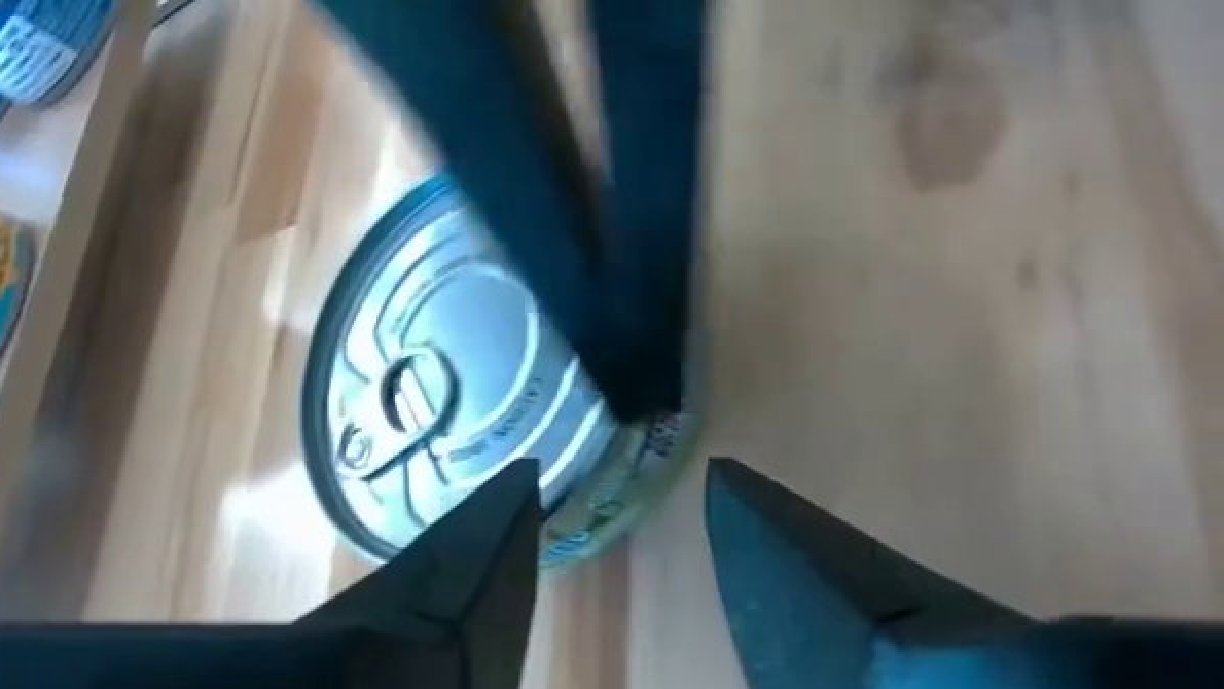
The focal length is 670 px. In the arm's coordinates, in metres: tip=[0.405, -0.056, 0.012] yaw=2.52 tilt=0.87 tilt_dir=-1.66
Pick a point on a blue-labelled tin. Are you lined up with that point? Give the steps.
Blue-labelled tin: at (23, 44)
Spot straight below the gripper: (681, 511)
Offset right in the picture ≈ -0.224 m
Offset up in the picture ≈ 0.185 m
Picture right, in the arm's axes = (cos(yaw), sin(yaw)) = (cos(2.52), sin(2.52)) = (-0.813, 0.582)
Picture up, in the arm's axes = (-sin(yaw), cos(yaw)) = (-0.582, -0.813)
Move = offset right × picture right + offset up × picture up = -0.224 × (-0.813, 0.582) + 0.185 × (-0.582, -0.813) = (0.074, -0.281) m
Goal = tip + move = (0.405, -0.056) + (0.074, -0.281) = (0.479, -0.337) m
Distance to move = √(0.074² + (-0.281)²) = 0.291 m
Lined up (within 0.02 m)? 0.291 ≥ 0.02, so no
